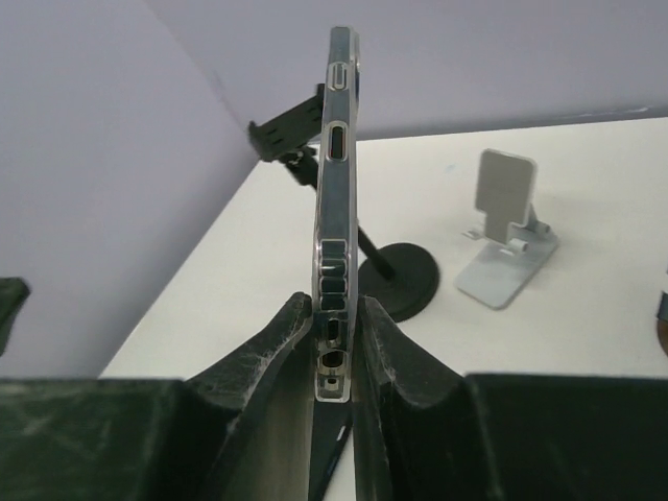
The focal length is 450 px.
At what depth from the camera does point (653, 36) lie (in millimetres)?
476

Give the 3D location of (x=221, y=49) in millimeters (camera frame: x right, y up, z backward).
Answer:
(-203, 363, -812)

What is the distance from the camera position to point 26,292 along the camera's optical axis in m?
0.284

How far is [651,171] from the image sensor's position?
1.590 feet

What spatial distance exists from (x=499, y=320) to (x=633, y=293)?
0.123m

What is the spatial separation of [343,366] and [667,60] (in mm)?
575

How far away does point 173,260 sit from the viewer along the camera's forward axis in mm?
887

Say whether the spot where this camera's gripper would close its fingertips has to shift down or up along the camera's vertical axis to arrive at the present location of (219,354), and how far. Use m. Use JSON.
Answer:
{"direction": "down", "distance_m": 0.127}

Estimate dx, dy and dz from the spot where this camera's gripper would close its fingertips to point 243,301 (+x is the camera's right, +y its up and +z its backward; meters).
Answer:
(-0.135, -0.058, -0.530)

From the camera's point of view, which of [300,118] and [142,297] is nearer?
[300,118]

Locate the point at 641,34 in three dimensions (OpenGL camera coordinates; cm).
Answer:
(33.7, 23.6, -48.0)

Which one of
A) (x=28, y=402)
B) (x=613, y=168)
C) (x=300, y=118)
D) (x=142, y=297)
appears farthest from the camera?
(x=142, y=297)

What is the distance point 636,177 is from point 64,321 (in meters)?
0.841

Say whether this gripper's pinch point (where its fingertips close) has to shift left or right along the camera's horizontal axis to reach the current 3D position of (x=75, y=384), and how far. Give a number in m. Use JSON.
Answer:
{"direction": "left", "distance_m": 0.020}

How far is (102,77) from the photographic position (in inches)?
29.59

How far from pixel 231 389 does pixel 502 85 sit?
642mm

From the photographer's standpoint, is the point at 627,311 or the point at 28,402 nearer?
the point at 28,402

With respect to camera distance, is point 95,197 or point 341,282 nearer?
point 341,282

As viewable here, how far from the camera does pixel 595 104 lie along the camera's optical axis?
0.568 m

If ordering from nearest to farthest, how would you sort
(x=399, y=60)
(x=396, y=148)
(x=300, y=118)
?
(x=300, y=118), (x=399, y=60), (x=396, y=148)

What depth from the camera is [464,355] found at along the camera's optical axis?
454 mm

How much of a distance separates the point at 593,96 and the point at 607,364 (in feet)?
1.171

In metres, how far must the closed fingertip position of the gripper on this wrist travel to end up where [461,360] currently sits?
0.343

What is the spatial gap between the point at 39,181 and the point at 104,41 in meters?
0.258

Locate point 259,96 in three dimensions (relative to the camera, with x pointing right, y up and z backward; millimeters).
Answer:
(-144, 298, -872)

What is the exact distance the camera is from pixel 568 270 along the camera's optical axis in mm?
458

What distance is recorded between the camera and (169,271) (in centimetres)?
88.1
